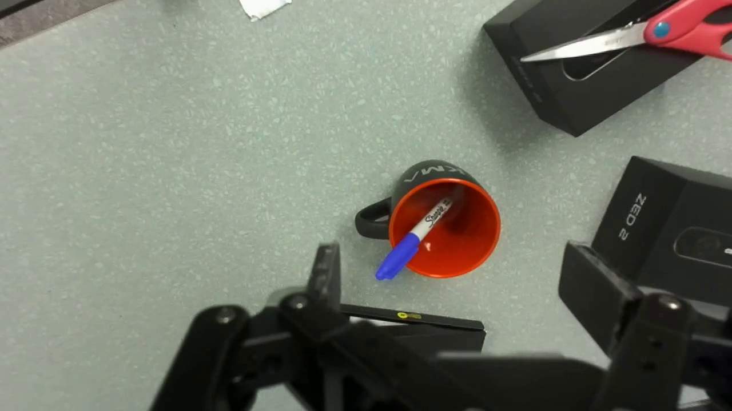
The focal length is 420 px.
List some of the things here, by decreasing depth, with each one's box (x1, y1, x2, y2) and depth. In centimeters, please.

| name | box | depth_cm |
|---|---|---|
| black and orange mug | [355, 160, 500, 278] | 37.8 |
| black box | [592, 156, 732, 307] | 33.7 |
| blue marker | [376, 198, 453, 280] | 32.9 |
| black box | [484, 0, 701, 136] | 29.3 |
| red scissors | [521, 0, 732, 62] | 26.0 |

